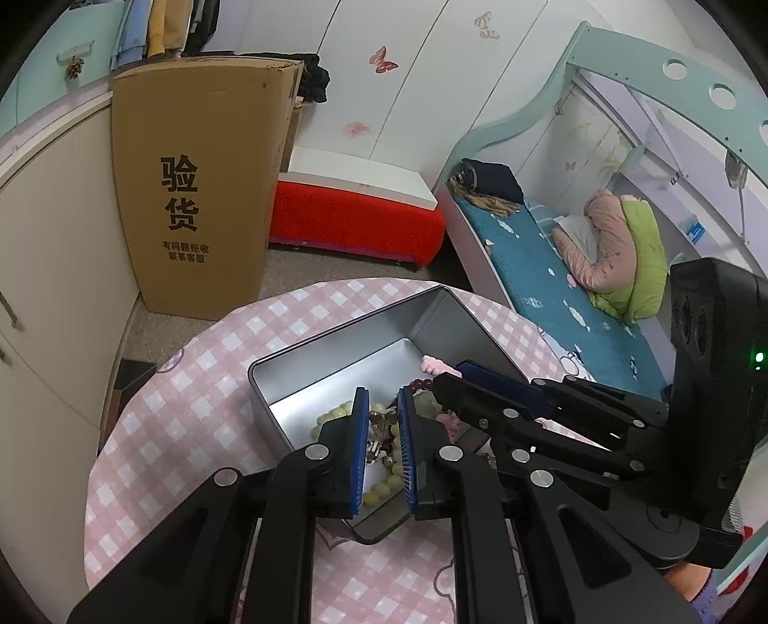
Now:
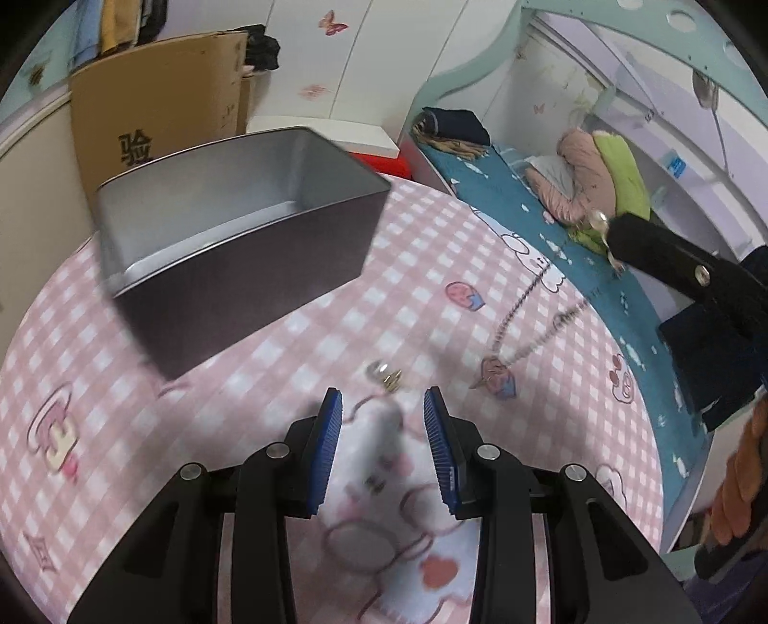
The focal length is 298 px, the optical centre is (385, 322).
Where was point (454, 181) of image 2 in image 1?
[488, 242]
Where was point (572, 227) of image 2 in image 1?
[593, 291]
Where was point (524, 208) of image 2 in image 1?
[551, 271]
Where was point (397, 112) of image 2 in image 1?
[435, 159]
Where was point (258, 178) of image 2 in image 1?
[392, 333]
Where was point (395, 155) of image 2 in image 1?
[432, 207]
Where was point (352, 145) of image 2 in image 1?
[391, 192]
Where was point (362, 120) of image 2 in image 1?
[401, 165]
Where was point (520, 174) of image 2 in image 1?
[547, 232]
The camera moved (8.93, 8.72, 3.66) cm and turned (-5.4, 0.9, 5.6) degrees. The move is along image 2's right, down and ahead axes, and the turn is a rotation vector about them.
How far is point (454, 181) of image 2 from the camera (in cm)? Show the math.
In image 1: (488, 242)
Lens distortion: too large to triangulate
Depth ≈ 101.2 cm
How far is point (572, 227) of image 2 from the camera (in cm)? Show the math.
In image 1: (593, 291)
Lens distortion: too large to triangulate
Depth ≈ 113.6 cm
